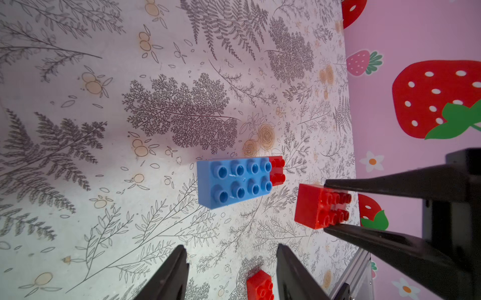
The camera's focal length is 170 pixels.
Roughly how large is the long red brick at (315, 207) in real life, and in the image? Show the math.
True size ≈ 5.0 cm
Opposite edges: (296, 204), (348, 212)
Apparent size = √((348 − 296)² + (212 − 204)²) = 53 px
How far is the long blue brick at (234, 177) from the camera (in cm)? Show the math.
True size ≈ 3.1 cm
Opposite edges: (233, 159), (236, 202)
Apparent size = √((236 − 233)² + (202 − 159)²) = 43 px
Depth = focal length × true size / apparent size = 170 × 3.1 / 43 = 12.3 cm
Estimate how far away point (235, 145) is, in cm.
23.2
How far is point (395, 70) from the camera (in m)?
0.45
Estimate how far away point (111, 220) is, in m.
0.15
